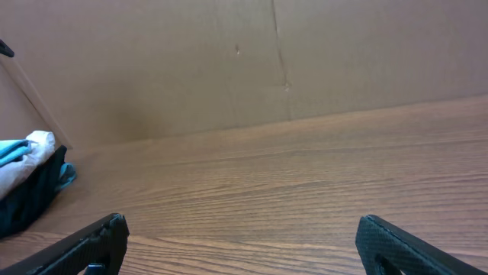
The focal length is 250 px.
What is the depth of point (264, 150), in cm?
53.0
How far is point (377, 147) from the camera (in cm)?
43.4
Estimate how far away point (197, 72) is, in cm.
64.6
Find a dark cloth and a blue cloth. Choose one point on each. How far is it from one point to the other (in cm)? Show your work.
Dark cloth: pixel (27, 201), depth ≈ 51.4 cm
Blue cloth: pixel (14, 148), depth ≈ 56.3 cm
Gap in the image plane ≈ 13.1 cm
Depth gap = 56.3 - 51.4 = 4.9 cm
Distance = √(gap in the image plane² + depth gap²) = √(13.1² + 4.9²) = 14.0 cm
